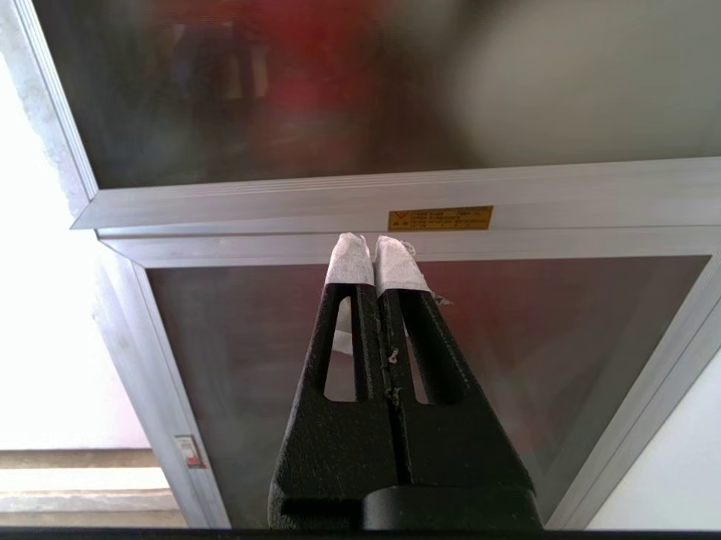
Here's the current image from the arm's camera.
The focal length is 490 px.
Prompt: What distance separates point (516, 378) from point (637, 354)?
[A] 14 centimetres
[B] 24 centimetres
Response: [A]

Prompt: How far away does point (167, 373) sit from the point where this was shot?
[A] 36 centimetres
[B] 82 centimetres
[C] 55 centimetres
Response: [C]

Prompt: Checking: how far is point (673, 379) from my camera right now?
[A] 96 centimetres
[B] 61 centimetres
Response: [B]

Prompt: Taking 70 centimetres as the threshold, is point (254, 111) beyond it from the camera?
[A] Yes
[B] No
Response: [B]

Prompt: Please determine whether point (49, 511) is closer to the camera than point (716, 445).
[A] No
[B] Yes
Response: [A]

